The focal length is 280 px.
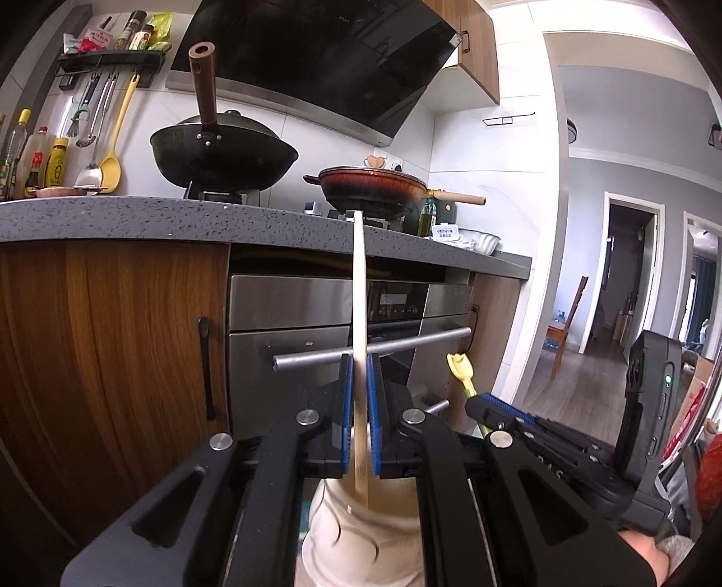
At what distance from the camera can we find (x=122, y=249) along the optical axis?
222 mm

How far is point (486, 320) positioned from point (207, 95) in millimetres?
884

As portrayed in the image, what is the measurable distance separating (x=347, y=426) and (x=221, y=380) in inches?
12.88

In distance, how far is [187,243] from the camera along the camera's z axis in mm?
272

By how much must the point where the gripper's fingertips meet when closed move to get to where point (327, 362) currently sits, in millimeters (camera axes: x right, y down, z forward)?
(-43, 60, 258)

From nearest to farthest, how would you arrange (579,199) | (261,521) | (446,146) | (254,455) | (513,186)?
(261,521) < (254,455) < (513,186) < (446,146) < (579,199)

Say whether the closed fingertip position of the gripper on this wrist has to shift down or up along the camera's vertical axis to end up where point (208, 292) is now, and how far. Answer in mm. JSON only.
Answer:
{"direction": "up", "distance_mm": 39}

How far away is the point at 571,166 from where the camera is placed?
8.118 feet

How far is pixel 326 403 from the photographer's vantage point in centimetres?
8.5

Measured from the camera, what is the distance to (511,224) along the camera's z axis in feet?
3.21

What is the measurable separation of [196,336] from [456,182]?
4.094 feet

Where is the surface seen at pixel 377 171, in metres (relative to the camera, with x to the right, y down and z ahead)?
(0.052, -0.316, 0.653)

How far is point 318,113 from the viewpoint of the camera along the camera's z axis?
32.34 inches

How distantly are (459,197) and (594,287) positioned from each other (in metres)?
3.03

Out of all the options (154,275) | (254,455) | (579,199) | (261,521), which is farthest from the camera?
(579,199)

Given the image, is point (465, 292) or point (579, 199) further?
point (579, 199)

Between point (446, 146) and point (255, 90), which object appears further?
point (446, 146)

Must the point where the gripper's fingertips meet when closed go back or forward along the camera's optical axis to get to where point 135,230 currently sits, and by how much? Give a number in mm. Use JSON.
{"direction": "forward", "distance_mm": 78}

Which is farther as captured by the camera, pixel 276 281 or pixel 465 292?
pixel 465 292

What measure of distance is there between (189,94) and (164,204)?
0.73 m

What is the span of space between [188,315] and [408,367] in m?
0.46

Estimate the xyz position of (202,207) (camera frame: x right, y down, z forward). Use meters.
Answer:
(-0.163, -0.094, 0.249)

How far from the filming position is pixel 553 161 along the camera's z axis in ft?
2.61

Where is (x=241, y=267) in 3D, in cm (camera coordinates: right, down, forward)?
(-15.2, -3.8, 34.2)

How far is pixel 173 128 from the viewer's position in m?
0.36

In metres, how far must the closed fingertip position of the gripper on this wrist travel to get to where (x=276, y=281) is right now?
0.26

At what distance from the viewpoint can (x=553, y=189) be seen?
0.81 m
